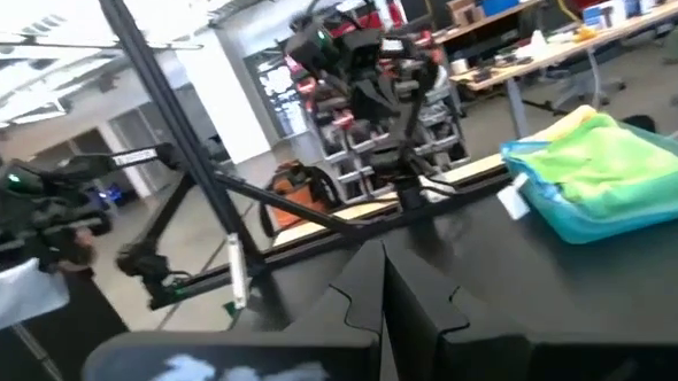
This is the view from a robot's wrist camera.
<question>Under 2m from the camera, the point at (x=410, y=4)?</question>
<answer>No.</answer>
<question>Distance of the point at (x=568, y=230) from camera < 0.3m?</question>
<answer>No.</answer>
<question>Tell me the distance from the viewpoint to the point at (x=414, y=231). Use a full sentence.</question>
<answer>The point at (x=414, y=231) is at a depth of 0.705m.</answer>
<question>Are the camera and the point at (x=628, y=7) separated by more than 0.8m?</question>
<answer>Yes.</answer>
<question>i need the depth for the point at (x=326, y=313)
Use a full sentence.</question>
<answer>The point at (x=326, y=313) sits 0.063m from the camera.</answer>
<question>Where along the depth axis is the point at (x=570, y=312), counting from the camera? Use a full sentence.</question>
<answer>The point at (x=570, y=312) has a depth from the camera of 0.397m.</answer>
<question>i need the depth for the point at (x=464, y=32)
Use a full sentence.</question>
<answer>The camera sees the point at (x=464, y=32) at a depth of 3.831m.</answer>
